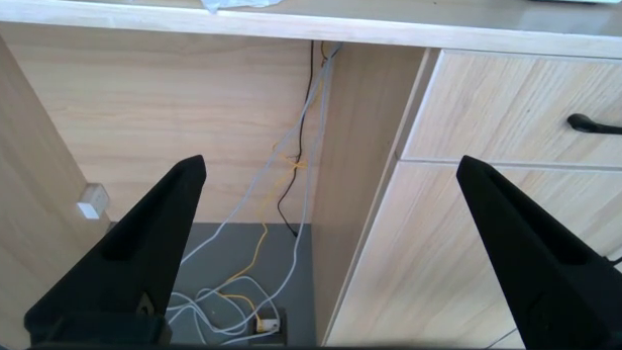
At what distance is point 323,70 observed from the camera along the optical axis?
0.744 metres

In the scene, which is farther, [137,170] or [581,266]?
[137,170]

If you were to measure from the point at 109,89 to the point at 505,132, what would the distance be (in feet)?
2.750

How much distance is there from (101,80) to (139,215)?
0.854 metres

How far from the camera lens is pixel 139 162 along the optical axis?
3.187 ft

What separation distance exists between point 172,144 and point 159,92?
0.545 ft

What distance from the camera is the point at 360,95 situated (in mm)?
518

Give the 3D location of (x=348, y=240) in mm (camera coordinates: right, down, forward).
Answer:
(64, 113, 571)

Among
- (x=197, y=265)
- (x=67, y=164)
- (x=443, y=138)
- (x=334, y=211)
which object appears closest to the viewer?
(x=443, y=138)

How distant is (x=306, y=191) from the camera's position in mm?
1056

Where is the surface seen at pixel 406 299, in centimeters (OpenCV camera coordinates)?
(17.7, 23.5, 62.0)

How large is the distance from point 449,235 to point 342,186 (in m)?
0.219

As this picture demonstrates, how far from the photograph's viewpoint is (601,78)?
0.322m

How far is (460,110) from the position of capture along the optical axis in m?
0.342

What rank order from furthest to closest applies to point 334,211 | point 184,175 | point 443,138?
point 334,211, point 443,138, point 184,175

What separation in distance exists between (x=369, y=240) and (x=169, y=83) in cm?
61.5

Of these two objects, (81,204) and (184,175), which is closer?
(184,175)

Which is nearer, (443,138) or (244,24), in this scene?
(244,24)

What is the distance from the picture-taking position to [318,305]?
925mm

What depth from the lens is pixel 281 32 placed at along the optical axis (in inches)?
10.74

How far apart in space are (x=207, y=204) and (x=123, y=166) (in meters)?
0.278

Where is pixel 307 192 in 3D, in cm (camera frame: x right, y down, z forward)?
(-1.4, 5.9, 106.0)

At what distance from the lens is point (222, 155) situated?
3.148ft
